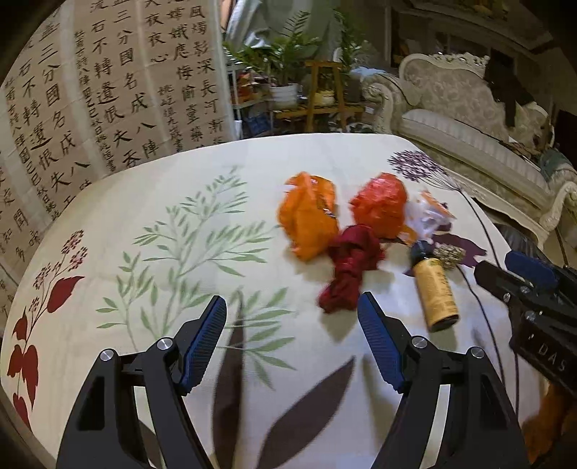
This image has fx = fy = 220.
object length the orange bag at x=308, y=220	0.07 metres
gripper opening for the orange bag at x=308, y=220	0.05 metres
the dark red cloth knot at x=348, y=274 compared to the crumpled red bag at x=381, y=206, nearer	The dark red cloth knot
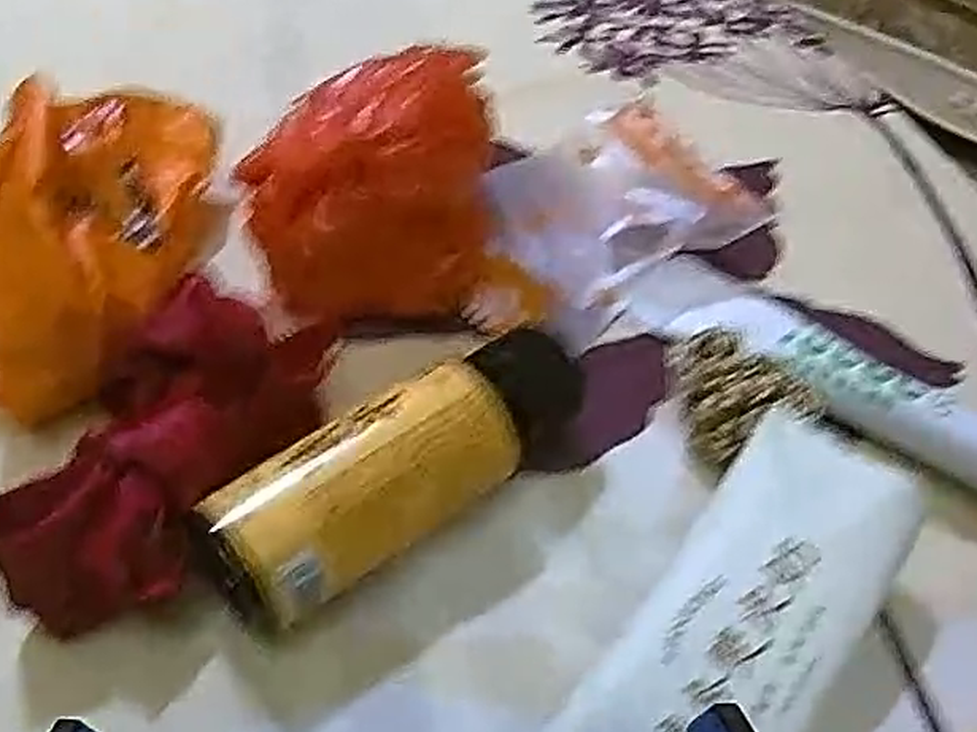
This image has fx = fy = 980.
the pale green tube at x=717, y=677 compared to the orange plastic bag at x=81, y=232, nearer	The pale green tube
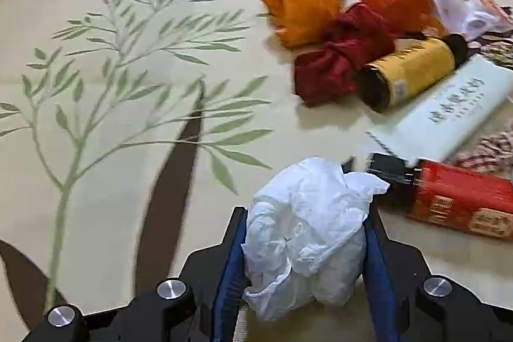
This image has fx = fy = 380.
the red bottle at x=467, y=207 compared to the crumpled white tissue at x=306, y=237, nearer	The crumpled white tissue
